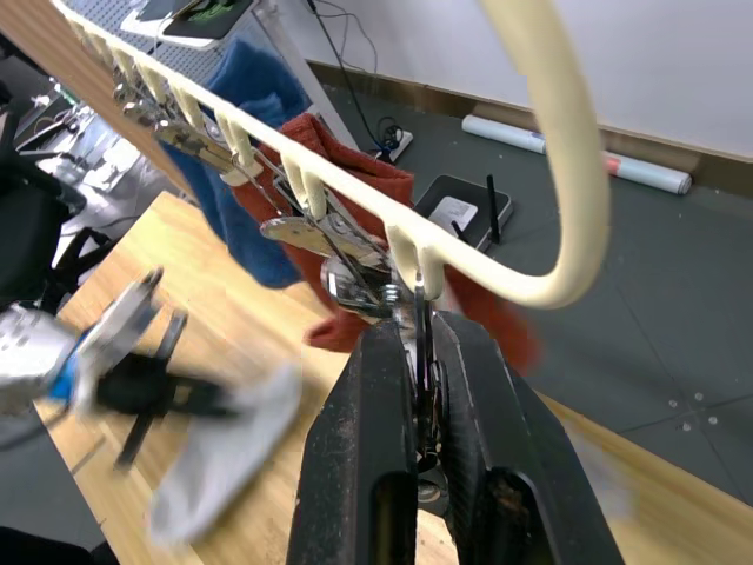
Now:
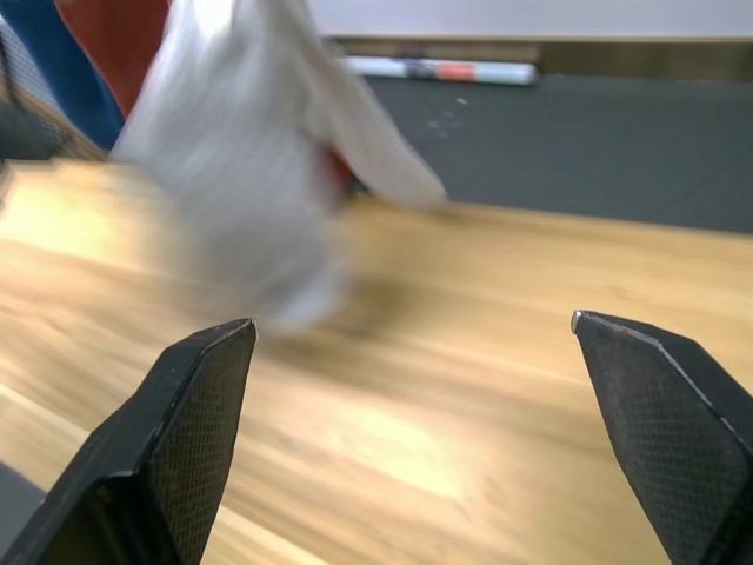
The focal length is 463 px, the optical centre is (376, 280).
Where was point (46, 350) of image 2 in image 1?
hidden
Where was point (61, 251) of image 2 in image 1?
[188, 308]
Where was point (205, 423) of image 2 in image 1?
on the gripper
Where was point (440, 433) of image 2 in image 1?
out of view
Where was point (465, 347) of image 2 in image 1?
out of view
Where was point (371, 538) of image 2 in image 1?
out of view
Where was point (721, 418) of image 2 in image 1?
on the gripper
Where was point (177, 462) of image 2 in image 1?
on the gripper
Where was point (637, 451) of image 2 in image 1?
on the gripper
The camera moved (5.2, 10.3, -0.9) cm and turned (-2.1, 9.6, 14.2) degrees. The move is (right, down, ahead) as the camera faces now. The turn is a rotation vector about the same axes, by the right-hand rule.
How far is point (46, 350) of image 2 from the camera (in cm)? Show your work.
In image 1: hidden, so can't triangulate
Estimated depth ≈ 43.1 cm
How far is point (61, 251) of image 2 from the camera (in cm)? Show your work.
In image 1: (188, 308)
Lens distortion: small
Corrected for the turn = (188, 308) rotated by (2.1, -9.6, -14.2) degrees = (104, 352)
Shift in y = 352 − 251 = 101 px
Pixels from centre = 352 − 280 = 72 px
Depth = (focal length × move down − pixels from centre × move ahead) / shift = (463 × 10.3 − 72 × (-0.9)) / 101 = (4768.9 − (-64.8)) / 101 = 4833.7 / 101 = 47.9 cm
